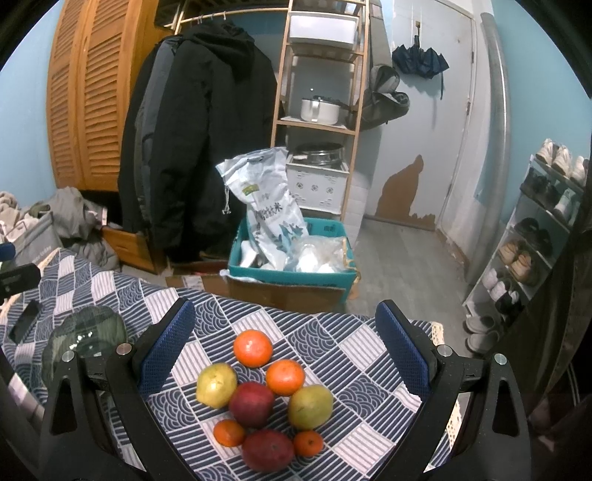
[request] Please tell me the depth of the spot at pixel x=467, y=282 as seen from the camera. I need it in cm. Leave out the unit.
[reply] 111.6
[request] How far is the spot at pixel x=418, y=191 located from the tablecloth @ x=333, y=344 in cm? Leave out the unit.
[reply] 156.1
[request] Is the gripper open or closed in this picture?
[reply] The gripper is open, with its two jaws spread wide apart.
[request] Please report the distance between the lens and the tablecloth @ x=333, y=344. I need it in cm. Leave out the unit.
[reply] 39.3
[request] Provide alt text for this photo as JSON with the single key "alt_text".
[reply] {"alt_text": "A robot gripper with blue pads over assorted fruit on a patterned blue and white cloth, with hanging jackets, a storage shelf and a shoe rack near a door in the background."}
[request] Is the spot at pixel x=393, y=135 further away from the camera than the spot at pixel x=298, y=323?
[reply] yes
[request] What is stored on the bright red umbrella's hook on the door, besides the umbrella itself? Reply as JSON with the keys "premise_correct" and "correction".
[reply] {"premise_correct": false, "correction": "The umbrella hanging on the door is dark blue, not bright red, and nothing else is plainly visible on its hook."}
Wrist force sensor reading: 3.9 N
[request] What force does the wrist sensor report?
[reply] The wrist sensor reports a force of 3.9 N.
